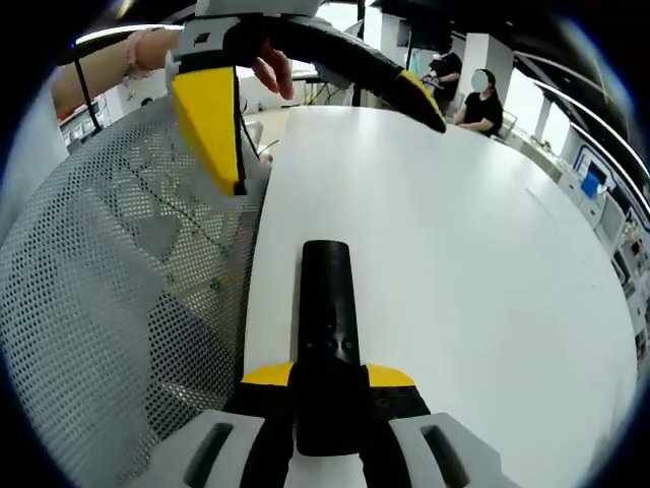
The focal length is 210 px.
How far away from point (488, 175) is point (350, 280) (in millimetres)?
406

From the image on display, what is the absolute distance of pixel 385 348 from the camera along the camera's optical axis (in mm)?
133

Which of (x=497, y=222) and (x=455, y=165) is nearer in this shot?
(x=497, y=222)

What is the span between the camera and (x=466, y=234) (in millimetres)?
206

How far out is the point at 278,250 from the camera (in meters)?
0.181

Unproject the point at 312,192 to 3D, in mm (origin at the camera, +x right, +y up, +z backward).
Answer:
(-16, 77, -235)

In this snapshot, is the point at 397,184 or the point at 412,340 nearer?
the point at 412,340

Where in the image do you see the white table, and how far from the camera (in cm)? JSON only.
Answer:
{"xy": [488, 234], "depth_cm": 20.8}

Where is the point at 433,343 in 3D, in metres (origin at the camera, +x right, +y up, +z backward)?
(0.077, -0.060, -0.133)

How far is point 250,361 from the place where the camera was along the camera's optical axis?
123mm

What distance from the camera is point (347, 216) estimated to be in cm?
21.2

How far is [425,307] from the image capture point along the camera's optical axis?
15.2 centimetres

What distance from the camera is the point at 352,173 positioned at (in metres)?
0.267

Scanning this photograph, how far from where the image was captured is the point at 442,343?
0.133m

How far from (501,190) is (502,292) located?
26.1 centimetres

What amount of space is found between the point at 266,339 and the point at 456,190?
30.8cm

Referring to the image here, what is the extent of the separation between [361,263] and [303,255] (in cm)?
4.8

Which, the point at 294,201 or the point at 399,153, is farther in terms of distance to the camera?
the point at 399,153
